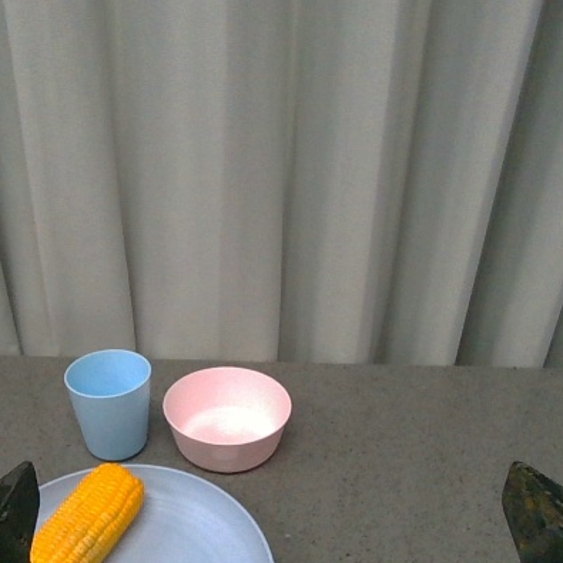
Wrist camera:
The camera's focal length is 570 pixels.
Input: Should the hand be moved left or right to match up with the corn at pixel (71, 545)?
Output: Left.
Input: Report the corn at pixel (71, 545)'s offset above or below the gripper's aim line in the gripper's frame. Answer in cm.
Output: 23.6 centimeters down.
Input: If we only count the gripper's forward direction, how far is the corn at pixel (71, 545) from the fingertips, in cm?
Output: 18.8 centimeters.
